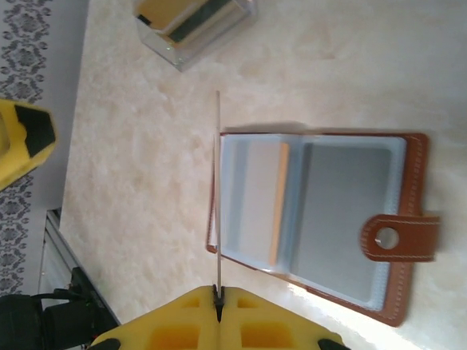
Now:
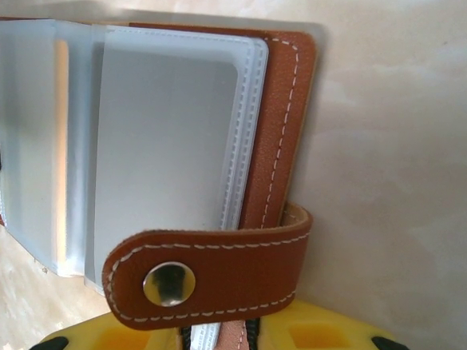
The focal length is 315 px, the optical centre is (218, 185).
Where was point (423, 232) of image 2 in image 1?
[452, 243]
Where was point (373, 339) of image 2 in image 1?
on the gripper
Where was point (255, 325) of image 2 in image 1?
on the gripper
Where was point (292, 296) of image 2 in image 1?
on the gripper
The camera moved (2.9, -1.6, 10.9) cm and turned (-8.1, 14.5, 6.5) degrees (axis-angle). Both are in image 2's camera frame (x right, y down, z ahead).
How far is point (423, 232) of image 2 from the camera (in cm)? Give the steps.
Same point in image 1: (452, 243)
Lens distortion: small
Without the rotation = (452, 243) rotated by (8.1, -14.5, -6.5) degrees = (346, 174)
Shift in x = 346 - 423 = -77 px
Pixels from centre = 346 - 218 = 128 px
Depth = (focal length * move right - pixels from centre * move ahead) / shift = (315 * 2.9 - 128 * 10.9) / (-77) = (913.5 - 1395.2) / (-77) = -481.7 / (-77) = 6.3 cm
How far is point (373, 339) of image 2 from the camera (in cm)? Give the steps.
Same point in image 1: it moves with the camera, so can't triangulate
Depth: about 6.2 cm
